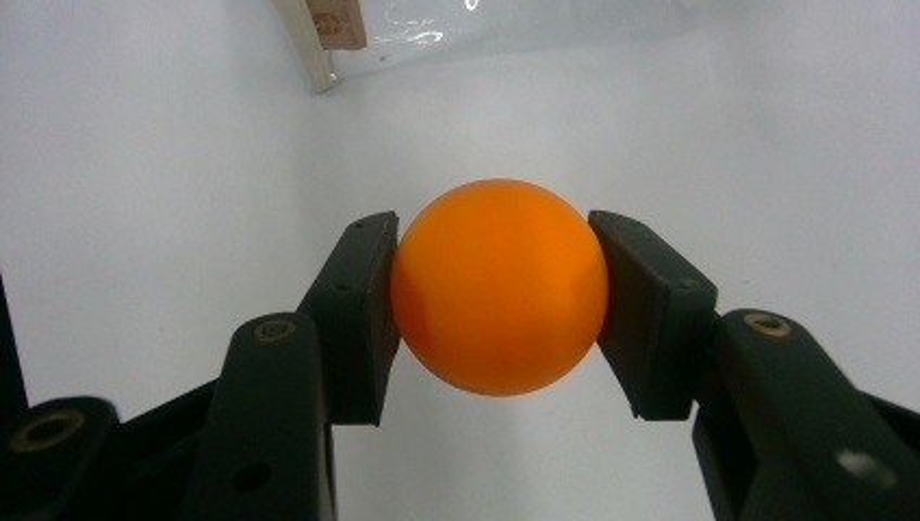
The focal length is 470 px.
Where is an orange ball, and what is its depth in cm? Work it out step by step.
Pixel: (500, 268)
Endpoints: (391, 287), (606, 287)
Apparent span = 606 - 391 = 215 px
Physical span ≈ 4.2 cm
Depth = focal length · physical span / apparent span = 470 · 4.2 / 215 = 9.2 cm
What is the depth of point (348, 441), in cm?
21.0
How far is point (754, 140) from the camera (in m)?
0.207
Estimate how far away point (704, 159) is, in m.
0.208
